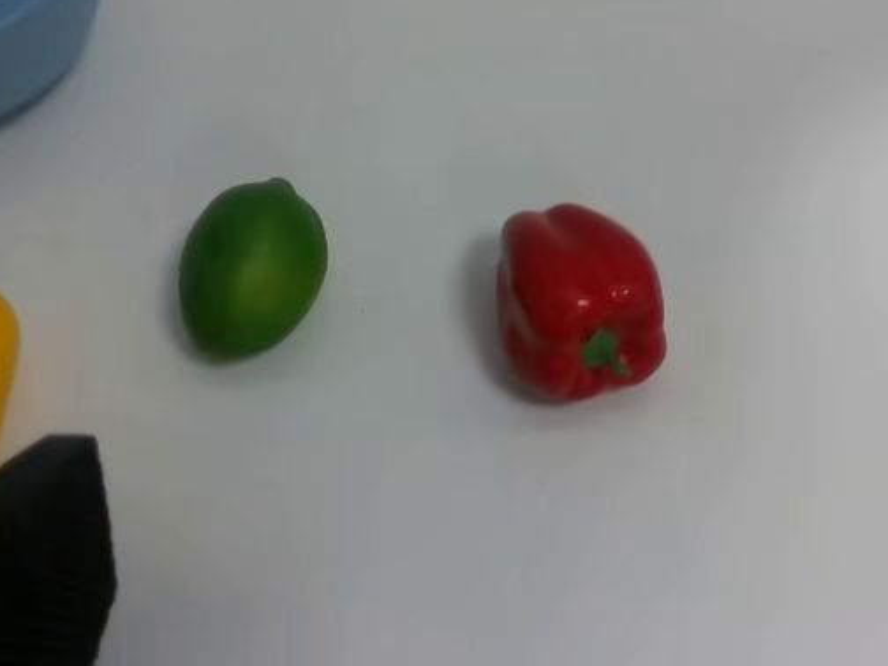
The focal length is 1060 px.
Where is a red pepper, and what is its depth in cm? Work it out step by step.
Pixel: (582, 312)
Edge pixels: (568, 205), (591, 396)
Size in pixels = √((591 - 568)² + (396 - 205)²) = 192 px
True size ≈ 8.6 cm
Distance = focal length · true size / size in pixels = 1060 · 8.6 / 192 = 47.5 cm
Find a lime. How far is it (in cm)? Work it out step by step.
Pixel: (256, 251)
Edge pixels: (253, 184), (253, 353)
Size in pixels = 353 - 184 = 169 px
True size ≈ 7.5 cm
Distance = focal length · true size / size in pixels = 1060 · 7.5 / 169 = 47.0 cm
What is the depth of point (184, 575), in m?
0.438
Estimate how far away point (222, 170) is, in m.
0.545
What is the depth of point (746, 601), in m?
0.433
